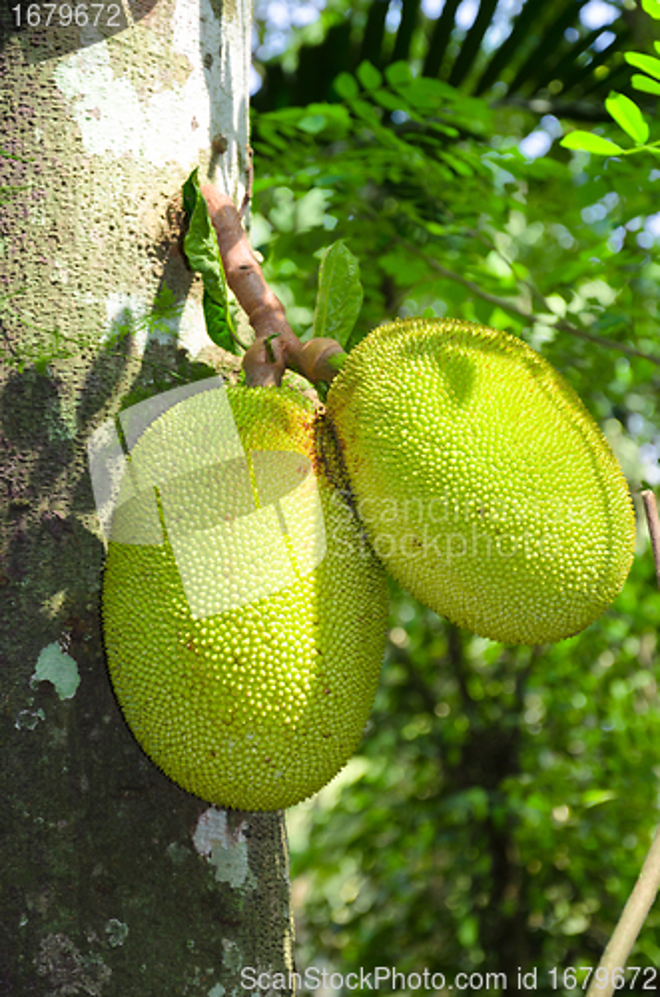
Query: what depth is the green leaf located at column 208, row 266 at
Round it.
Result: Roughly 94cm.
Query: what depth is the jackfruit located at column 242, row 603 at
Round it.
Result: Roughly 86cm.
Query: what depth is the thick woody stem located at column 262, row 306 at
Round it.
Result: Roughly 100cm.
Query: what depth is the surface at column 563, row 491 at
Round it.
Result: Roughly 92cm.
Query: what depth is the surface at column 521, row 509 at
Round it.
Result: Roughly 90cm.
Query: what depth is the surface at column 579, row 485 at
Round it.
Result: Roughly 93cm.
